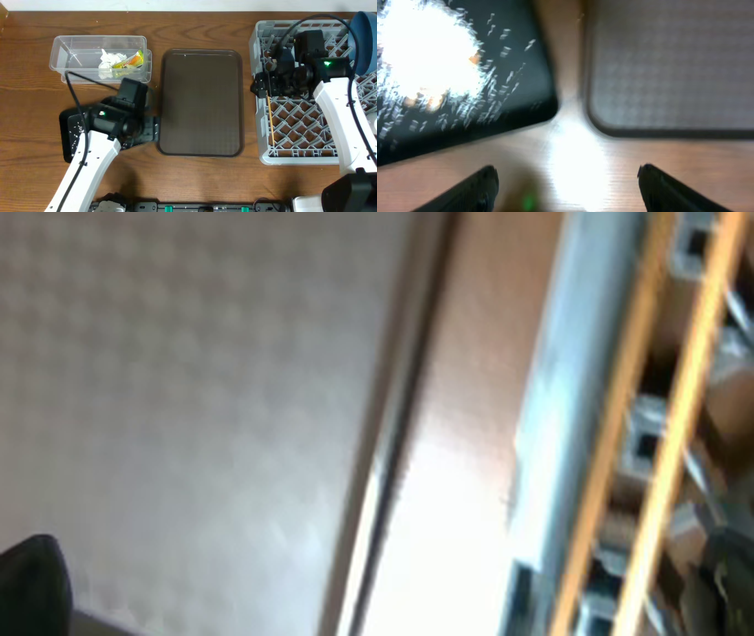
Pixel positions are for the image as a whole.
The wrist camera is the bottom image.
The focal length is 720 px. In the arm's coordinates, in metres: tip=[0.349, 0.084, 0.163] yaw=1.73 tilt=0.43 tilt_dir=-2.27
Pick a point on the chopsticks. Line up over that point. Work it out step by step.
Chopsticks: at (697, 345)
Going straight down, the gripper lands at: (508, 381)
Offset right in the picture ≈ 0.061 m
Offset up in the picture ≈ 0.018 m
Picture right, in the arm's axes = (cos(yaw), sin(yaw)) = (cos(1.73), sin(1.73)) = (-0.159, 0.987)
Picture up, in the arm's axes = (-sin(yaw), cos(yaw)) = (-0.987, -0.159)
Move = offset right × picture right + offset up × picture up = 0.061 × (-0.159, 0.987) + 0.018 × (-0.987, -0.159) = (-0.027, 0.057) m
Goal = tip + move = (0.349, 0.084) + (-0.027, 0.057) = (0.322, 0.141) m
Distance to move = √((-0.027)² + 0.057²) = 0.063 m
Lined up before moving (within 0.02 m)? 0.063 ≥ 0.02, so no
